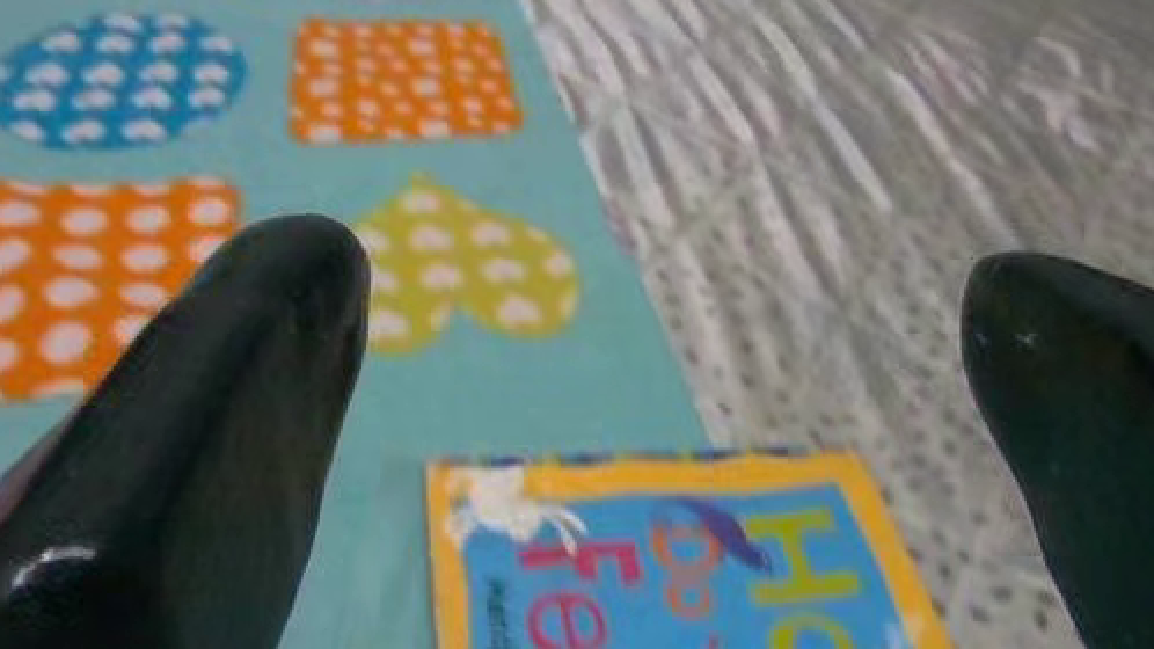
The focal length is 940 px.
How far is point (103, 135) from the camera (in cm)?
48.6
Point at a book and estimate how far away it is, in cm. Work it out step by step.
Pixel: (705, 615)
Endpoints: (436, 616), (937, 616)
Size in the image = 937 - 436 = 501 px
Physical size ~ 18.3 cm
Distance from the camera = focal length * physical size / size in the image = 940 * 18.3 / 501 = 34.3 cm
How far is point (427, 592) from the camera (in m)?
0.315
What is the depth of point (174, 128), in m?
0.502
